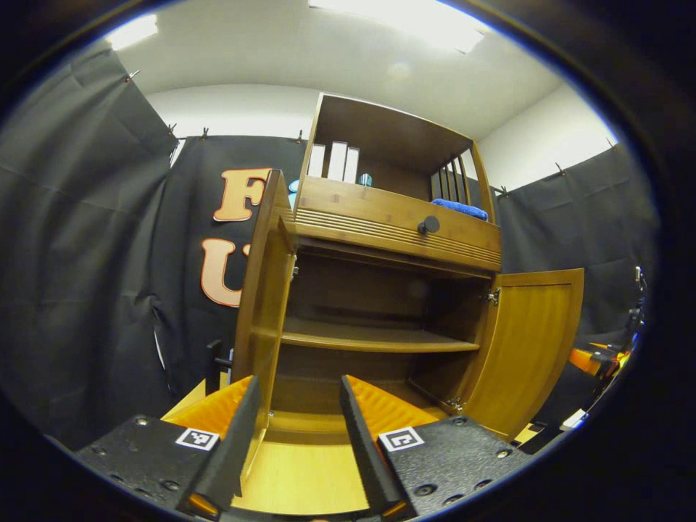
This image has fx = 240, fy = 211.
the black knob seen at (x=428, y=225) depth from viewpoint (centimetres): 44
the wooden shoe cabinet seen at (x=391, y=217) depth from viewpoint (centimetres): 47
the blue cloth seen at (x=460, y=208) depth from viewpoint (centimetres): 54
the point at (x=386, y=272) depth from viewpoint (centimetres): 80
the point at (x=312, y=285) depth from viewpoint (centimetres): 73
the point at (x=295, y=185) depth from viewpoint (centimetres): 96
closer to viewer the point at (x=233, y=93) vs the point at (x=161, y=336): point at (x=161, y=336)
